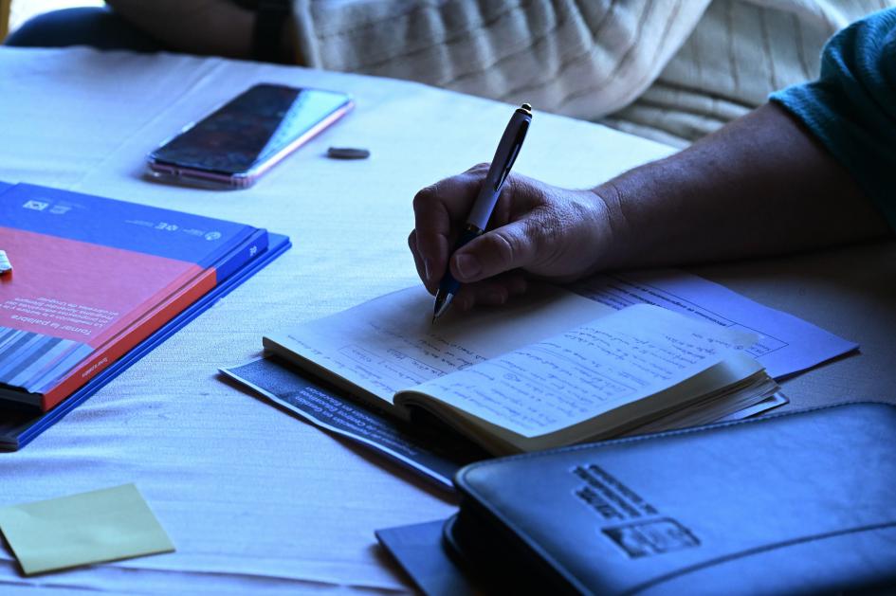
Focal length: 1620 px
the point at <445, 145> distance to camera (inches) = 41.4
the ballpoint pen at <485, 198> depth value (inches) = 32.3
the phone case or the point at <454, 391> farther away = phone case
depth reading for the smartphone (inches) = 41.0
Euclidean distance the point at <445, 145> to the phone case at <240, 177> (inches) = 5.7
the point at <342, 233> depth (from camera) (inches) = 36.4
